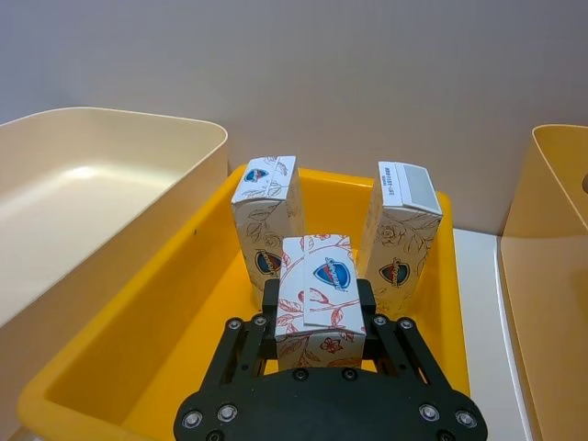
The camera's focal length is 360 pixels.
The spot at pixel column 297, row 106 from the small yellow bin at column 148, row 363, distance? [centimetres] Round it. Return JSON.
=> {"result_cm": 26}
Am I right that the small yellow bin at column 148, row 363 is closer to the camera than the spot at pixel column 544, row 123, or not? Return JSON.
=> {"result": true}
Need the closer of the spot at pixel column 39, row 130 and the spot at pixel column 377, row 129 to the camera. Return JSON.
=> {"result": "spot at pixel column 377, row 129"}
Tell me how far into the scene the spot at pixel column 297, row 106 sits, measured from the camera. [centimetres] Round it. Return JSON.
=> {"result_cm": 36}
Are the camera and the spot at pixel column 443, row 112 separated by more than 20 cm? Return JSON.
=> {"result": true}
